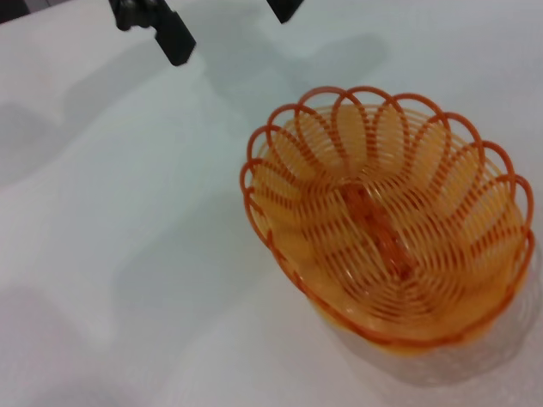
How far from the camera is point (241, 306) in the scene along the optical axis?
30.5 cm

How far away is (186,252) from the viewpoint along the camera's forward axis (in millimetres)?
340

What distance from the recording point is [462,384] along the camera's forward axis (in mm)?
256

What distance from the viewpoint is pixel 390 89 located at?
425 mm

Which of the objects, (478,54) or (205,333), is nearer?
(205,333)

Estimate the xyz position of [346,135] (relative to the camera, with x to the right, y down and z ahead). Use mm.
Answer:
(49, -44, 336)

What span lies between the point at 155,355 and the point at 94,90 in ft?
0.951

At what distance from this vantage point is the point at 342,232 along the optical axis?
0.988 ft

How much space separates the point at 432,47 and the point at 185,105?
8.68 inches

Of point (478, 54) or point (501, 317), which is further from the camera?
point (478, 54)

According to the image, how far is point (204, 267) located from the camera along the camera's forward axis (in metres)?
0.329

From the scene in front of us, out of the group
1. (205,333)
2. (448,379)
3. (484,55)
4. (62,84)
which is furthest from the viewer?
(62,84)

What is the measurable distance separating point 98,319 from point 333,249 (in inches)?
5.77

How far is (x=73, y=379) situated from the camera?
11.39 inches

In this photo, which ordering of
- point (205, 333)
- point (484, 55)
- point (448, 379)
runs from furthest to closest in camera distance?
point (484, 55) → point (205, 333) → point (448, 379)

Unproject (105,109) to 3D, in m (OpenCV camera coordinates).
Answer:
(-0.147, -0.083, 0.465)

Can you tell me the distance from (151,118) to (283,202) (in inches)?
7.35

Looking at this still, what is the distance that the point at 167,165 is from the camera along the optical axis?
0.402 metres

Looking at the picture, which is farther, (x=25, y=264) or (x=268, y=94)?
(x=268, y=94)

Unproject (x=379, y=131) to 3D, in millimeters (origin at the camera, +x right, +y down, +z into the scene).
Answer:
(69, -46, 332)

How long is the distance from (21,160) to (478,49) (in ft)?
1.281

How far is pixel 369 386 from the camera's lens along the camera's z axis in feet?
0.860

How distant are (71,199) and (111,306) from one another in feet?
0.358
